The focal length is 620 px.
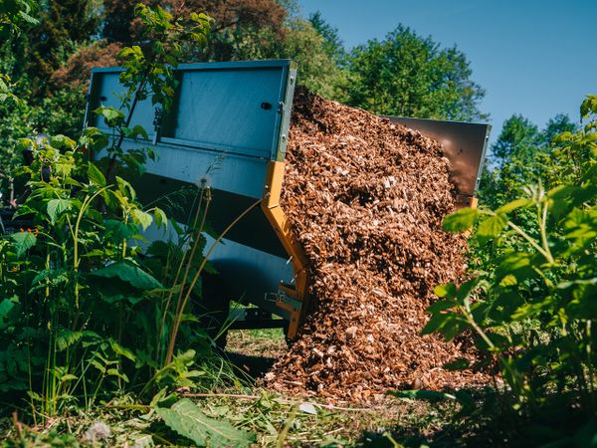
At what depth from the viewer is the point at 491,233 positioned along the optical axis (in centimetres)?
229

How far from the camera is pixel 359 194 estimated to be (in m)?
4.79

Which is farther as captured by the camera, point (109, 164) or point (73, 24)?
point (73, 24)

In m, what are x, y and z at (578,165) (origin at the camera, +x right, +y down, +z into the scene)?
(2.04, -0.42, 4.54)

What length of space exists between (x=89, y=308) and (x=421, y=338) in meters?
2.39

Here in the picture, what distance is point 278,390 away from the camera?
4016 mm

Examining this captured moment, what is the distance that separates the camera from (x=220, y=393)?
371cm

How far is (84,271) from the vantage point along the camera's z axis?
12.0ft

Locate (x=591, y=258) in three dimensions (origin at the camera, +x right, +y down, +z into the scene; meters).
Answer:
(1.12, 0.13, 2.37)

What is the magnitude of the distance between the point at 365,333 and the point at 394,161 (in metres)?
1.59

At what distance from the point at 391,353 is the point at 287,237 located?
108cm

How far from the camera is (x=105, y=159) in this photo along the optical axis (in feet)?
13.6

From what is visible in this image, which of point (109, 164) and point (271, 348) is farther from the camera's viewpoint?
point (271, 348)

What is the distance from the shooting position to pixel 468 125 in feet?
18.2

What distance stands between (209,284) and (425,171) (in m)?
2.05

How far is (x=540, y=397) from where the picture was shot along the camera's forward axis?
261cm

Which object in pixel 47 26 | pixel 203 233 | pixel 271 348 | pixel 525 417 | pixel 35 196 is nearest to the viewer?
pixel 525 417

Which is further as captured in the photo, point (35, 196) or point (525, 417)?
point (35, 196)

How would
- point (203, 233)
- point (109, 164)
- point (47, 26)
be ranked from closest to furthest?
point (109, 164), point (203, 233), point (47, 26)

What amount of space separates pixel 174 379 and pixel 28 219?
17.1ft

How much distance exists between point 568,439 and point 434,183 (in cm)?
349

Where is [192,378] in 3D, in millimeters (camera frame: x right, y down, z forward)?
(-655, 956, 3844)

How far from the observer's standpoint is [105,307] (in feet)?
10.9
